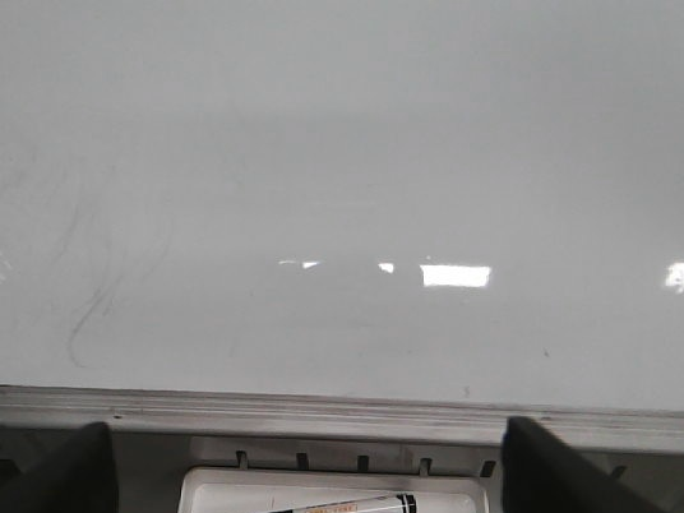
- fingertips to the whiteboard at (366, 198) along approach axis: 17.1 centimetres
- the whiteboard side relative to gripper (left/right): Right
- in-hand camera vertical offset from the gripper's centerline to the whiteboard: 1.4 centimetres up
